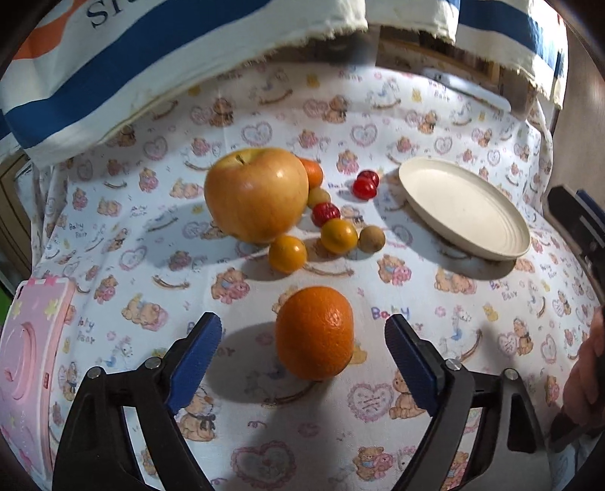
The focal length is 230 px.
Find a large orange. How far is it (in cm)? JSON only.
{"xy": [314, 332], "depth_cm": 9.7}
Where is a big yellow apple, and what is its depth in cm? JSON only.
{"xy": [257, 193], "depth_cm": 14.6}
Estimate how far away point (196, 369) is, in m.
0.08
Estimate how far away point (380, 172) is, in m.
0.28
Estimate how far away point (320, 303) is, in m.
0.11
